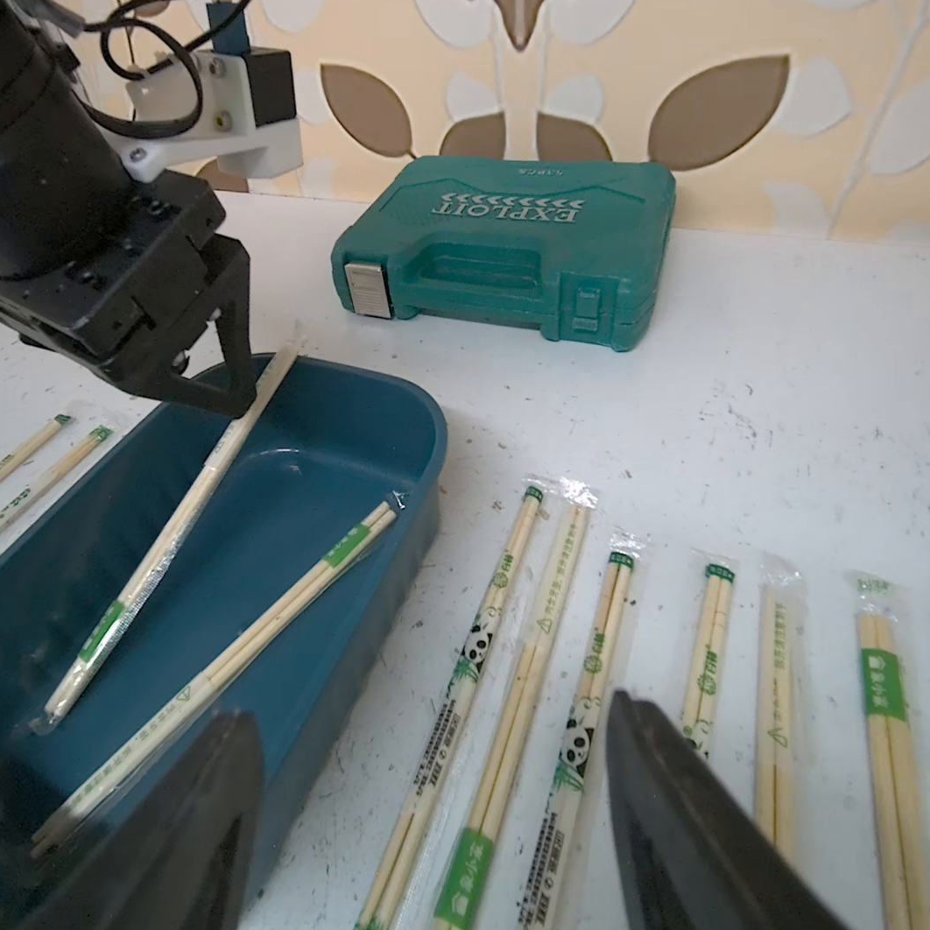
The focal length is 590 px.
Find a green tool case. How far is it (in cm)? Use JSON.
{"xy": [493, 241], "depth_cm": 43.8}
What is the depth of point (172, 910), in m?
0.07
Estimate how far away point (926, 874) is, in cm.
19.8
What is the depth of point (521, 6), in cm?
50.8
